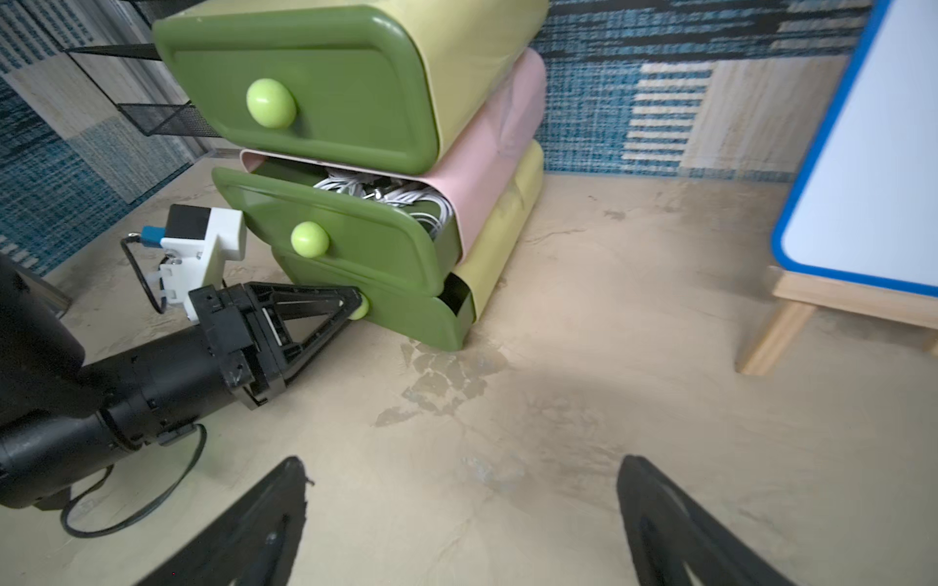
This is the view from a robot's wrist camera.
1. Is 23cm more than the distance from the fingertips to the bottom drawer @ <421, 320>?
yes
2. Forward gap along the approach axis between gripper tips and the top drawer @ <314, 85>? Give it in cm.
14.3
3. vertical offset of the top drawer @ <314, 85> from the tool axis in the gripper frame? Give it in cm.
10.1 up
4. Operator check: the top drawer @ <314, 85> left or right of TCP?
left
